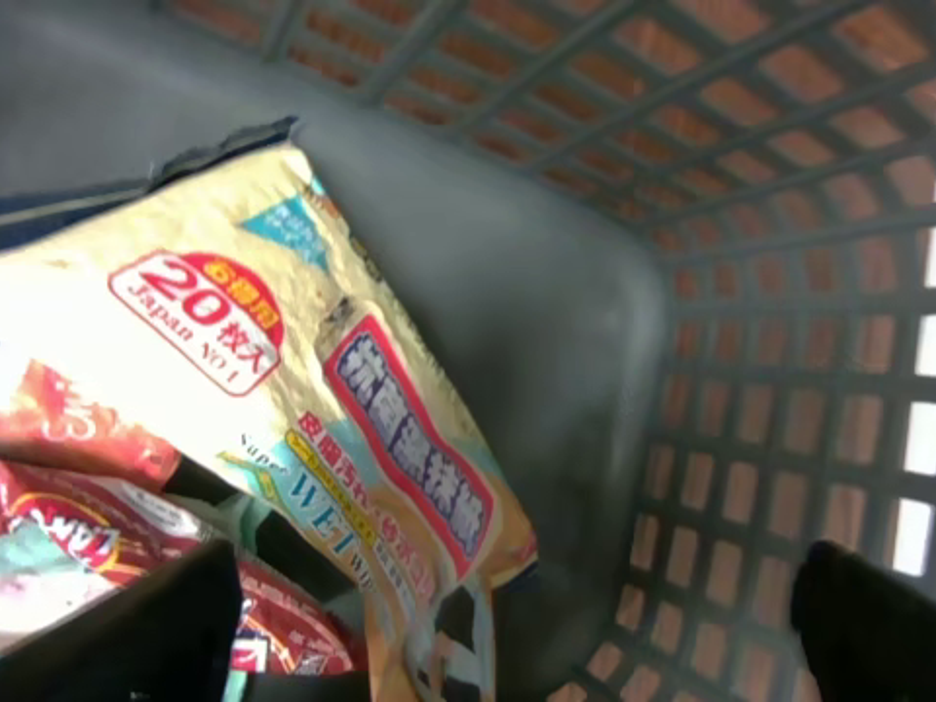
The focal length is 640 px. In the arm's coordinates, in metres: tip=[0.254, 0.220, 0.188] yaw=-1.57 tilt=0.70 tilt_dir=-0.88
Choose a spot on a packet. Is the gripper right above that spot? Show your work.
Packet: pixel (217, 305)
Where the gripper would land: (338, 473)
Error right in the image ≈ -0.028 m
Error up in the image ≈ 0.042 m
Image right, in the arm's axes = (cos(yaw), sin(yaw)) = (cos(-1.57), sin(-1.57)) = (0.001, -1.000)
Image up, in the arm's axes = (-sin(yaw), cos(yaw)) = (1.000, 0.001)
Move = error right * image right + error up * image up = -0.028 * (0.001, -1.000) + 0.042 * (1.000, 0.001) = (0.042, 0.028) m
Target = tip + move = (0.254, 0.220) + (0.042, 0.028) = (0.296, 0.248) m
Distance to move = sqrt(0.042^2 + 0.028^2) = 0.050 m
Lined up (within 0.02 m)? 0.050 >= 0.02, so no
